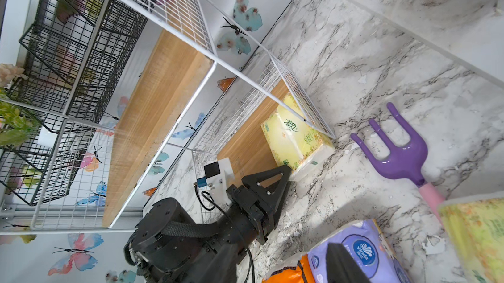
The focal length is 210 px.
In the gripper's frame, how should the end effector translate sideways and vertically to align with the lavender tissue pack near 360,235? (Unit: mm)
right: 100 mm, down: 120 mm

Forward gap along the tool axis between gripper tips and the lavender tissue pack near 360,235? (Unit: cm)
11.4 cm

